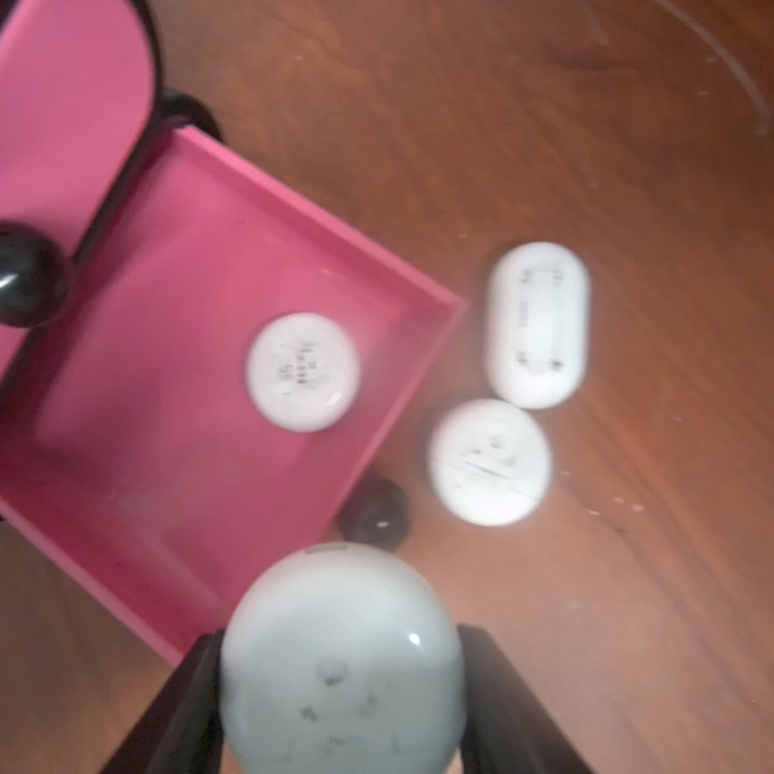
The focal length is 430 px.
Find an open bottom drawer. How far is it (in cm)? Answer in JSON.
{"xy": [162, 470], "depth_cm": 21.8}
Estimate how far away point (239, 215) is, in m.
0.229
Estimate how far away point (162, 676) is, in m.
0.211
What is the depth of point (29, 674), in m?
0.222
